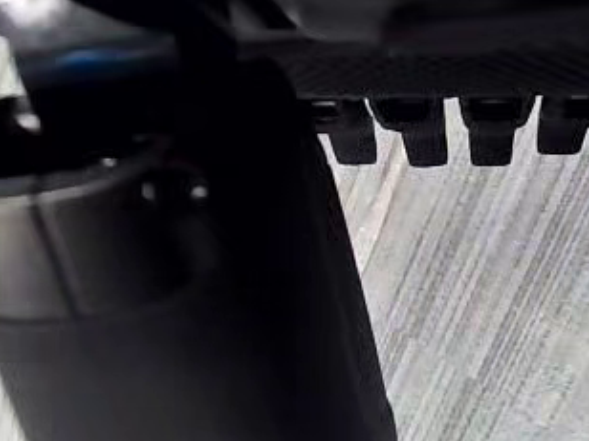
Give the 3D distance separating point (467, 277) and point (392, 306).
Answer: About 10.8 cm apart.
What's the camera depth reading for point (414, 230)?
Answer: 66.5 cm.
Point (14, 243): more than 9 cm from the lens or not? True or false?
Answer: false
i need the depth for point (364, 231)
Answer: That's 72.0 cm.
